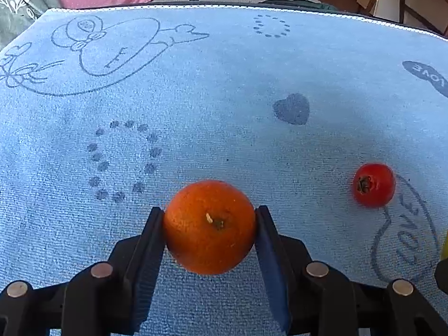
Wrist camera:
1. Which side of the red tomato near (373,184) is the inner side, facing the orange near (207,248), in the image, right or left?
left
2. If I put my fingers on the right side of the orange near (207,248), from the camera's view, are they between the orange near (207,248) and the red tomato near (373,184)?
yes
